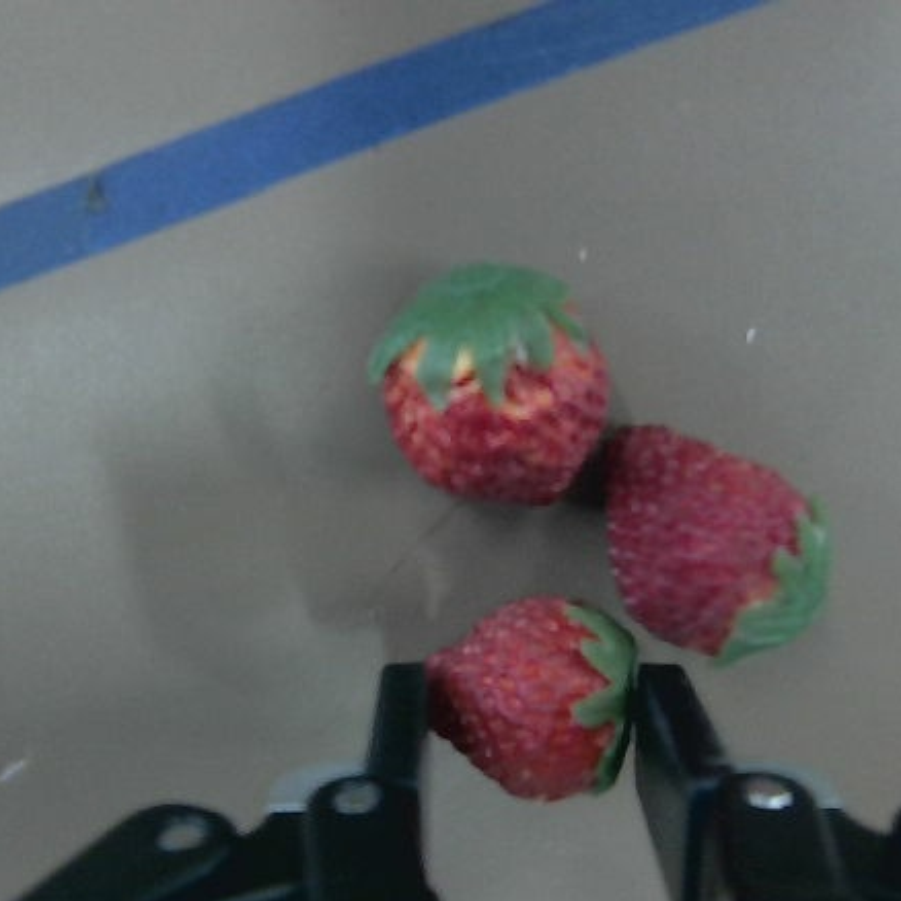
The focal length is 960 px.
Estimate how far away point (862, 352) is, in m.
0.163
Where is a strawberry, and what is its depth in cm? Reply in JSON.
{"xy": [488, 371], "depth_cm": 12.2}
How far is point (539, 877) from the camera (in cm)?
18.5
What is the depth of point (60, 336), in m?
0.134
